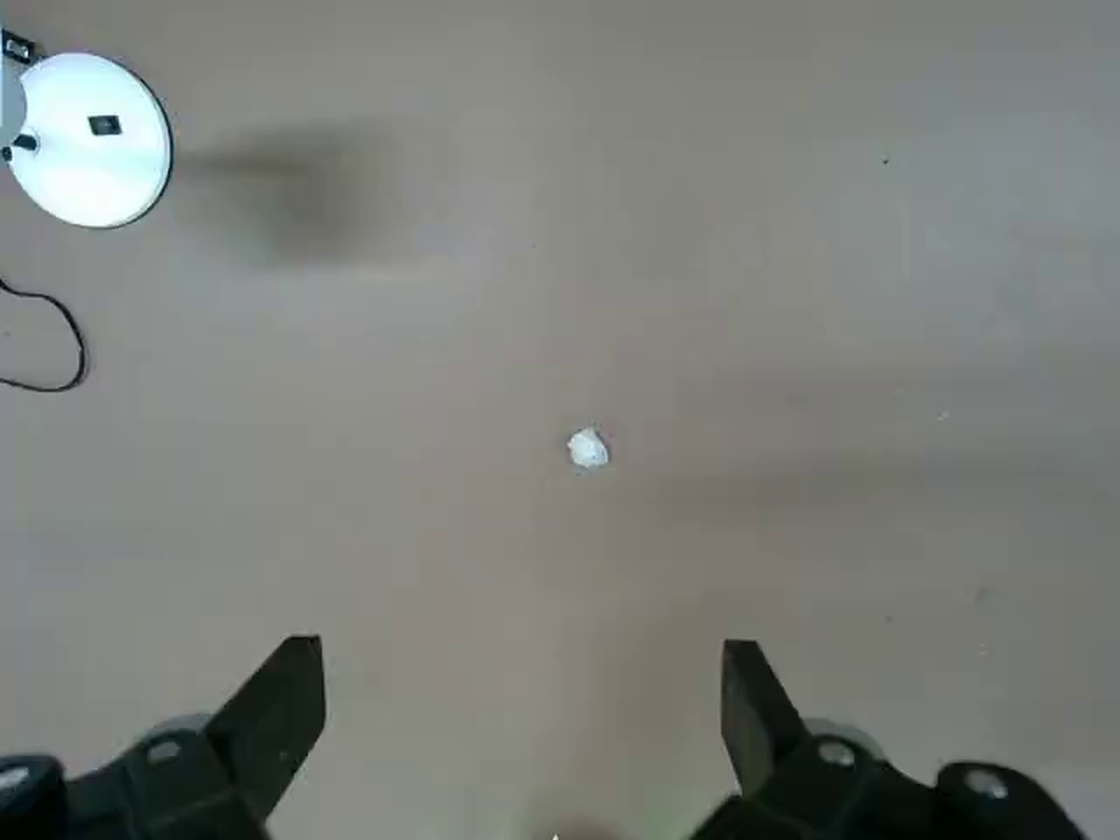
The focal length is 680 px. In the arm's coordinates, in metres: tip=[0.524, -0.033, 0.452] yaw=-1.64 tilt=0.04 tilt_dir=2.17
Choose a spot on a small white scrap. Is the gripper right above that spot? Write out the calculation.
Small white scrap: pixel (588, 450)
Where the gripper would land: (576, 411)
Gap right in the image ≈ 0.011 m
Gap up in the image ≈ -0.033 m
Image right, in the arm's axes = (cos(yaw), sin(yaw)) = (cos(-1.64), sin(-1.64)) = (-0.069, -0.998)
Image up, in the arm's axes = (-sin(yaw), cos(yaw)) = (0.998, -0.069)
Move = gap right × image right + gap up × image up = 0.011 × (-0.069, -0.998) + (-0.033) × (0.998, -0.069) = (-0.034, -0.009) m
Target = tip + move = (0.524, -0.033) + (-0.034, -0.009) = (0.490, -0.042) m
Length of the move = √((-0.034)² + (-0.009)²) = 0.035 m
Lined up (within 0.02 m)? 0.035 ≥ 0.02, so no
